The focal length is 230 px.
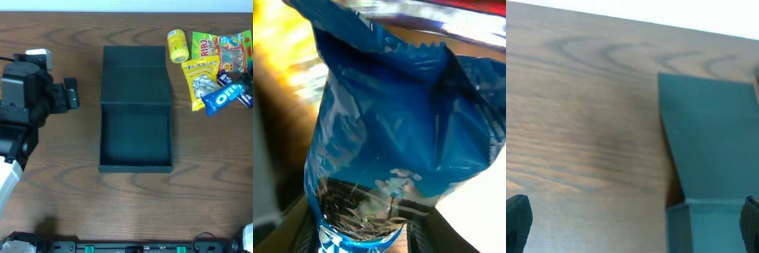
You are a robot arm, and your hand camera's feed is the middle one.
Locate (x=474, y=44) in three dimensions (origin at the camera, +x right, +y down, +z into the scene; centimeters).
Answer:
(6.5, -5.6, 16.2)

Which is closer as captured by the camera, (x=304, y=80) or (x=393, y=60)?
(x=393, y=60)

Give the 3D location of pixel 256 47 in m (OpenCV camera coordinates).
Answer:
(-0.143, -0.093, 0.253)

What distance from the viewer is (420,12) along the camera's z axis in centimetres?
15.9

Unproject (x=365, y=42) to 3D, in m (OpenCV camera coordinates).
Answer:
(-0.004, -0.023, 0.061)

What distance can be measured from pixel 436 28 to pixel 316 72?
4.15 inches

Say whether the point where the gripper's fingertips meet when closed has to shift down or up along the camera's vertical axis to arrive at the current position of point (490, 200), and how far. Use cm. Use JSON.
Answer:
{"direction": "down", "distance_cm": 3.7}

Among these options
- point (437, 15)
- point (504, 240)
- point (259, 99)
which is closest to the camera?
point (437, 15)

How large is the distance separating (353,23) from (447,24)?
0.117m

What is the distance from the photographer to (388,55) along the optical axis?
0.063m

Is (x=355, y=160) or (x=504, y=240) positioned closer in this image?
(x=355, y=160)

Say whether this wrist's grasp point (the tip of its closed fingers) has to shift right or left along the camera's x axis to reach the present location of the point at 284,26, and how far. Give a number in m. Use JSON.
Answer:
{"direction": "left", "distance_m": 0.076}

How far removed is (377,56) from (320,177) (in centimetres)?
3.9

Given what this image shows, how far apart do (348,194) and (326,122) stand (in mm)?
22

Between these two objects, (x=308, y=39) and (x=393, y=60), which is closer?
(x=393, y=60)

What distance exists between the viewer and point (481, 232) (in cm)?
24.7

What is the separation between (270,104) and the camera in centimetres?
28.4

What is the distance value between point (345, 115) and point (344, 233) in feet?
0.133

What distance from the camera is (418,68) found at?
6.5 centimetres

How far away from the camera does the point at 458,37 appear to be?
16.0cm

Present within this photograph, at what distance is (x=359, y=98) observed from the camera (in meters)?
0.059

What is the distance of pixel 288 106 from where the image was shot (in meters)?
0.273

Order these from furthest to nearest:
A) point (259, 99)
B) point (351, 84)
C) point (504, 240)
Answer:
point (259, 99) > point (504, 240) > point (351, 84)

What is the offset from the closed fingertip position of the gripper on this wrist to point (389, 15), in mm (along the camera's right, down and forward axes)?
(16, -116, 72)

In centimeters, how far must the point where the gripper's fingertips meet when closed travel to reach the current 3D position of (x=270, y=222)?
20.1

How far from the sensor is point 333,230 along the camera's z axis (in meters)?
0.075

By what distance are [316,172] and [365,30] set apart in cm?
4.3
